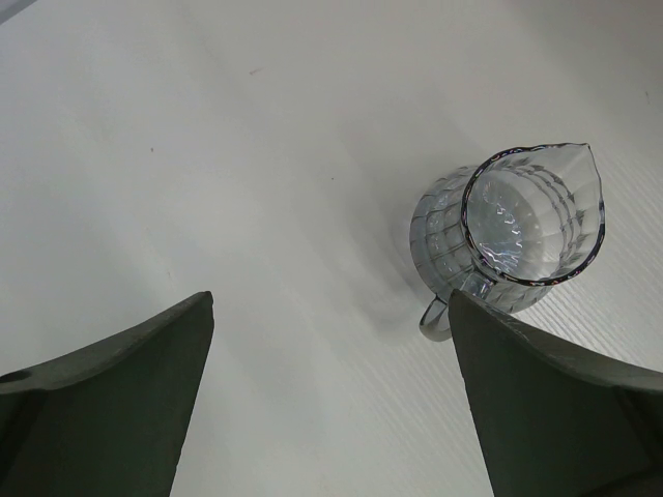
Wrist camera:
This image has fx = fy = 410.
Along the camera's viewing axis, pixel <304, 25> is 34 cm out.
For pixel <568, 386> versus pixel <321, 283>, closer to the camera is pixel <568, 386>.
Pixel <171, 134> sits 33 cm from the camera.
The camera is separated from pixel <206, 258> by 31 cm.
